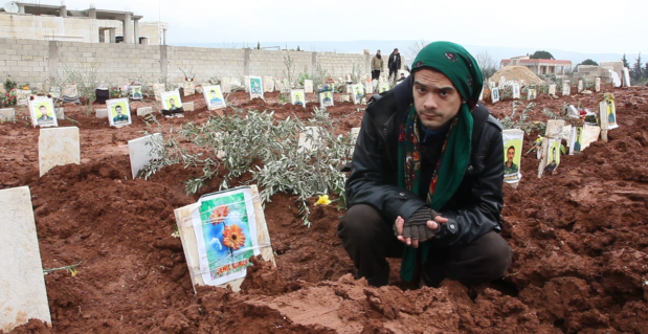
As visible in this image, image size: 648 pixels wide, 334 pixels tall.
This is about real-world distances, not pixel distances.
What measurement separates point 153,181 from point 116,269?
1365 millimetres

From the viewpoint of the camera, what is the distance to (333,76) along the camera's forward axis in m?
21.2

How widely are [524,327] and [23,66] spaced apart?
15143mm

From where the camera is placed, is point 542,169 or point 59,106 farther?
point 59,106

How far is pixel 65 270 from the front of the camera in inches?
100

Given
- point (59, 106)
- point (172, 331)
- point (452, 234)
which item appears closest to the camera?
point (172, 331)

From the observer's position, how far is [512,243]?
102 inches

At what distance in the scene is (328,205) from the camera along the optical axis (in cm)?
324

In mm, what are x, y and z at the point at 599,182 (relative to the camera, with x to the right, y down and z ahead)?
(1780, 101, 3415)

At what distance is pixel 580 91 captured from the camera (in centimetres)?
1541

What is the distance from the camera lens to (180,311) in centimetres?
195

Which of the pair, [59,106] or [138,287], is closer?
[138,287]

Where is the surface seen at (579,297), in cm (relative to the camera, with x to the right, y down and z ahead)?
(92, 47, 191)

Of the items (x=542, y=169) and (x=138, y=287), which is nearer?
(x=138, y=287)

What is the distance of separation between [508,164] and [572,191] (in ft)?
1.39

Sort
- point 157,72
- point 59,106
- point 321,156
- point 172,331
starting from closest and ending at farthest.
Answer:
1. point 172,331
2. point 321,156
3. point 59,106
4. point 157,72

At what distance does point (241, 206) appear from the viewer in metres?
2.50

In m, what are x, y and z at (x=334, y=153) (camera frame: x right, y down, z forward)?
(0.07, -0.09, 3.64)

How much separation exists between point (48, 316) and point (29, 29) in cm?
2395

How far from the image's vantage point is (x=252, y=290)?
6.65ft

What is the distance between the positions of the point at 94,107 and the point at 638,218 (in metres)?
10.1

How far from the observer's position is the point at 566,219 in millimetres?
2797

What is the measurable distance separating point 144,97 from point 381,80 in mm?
7335
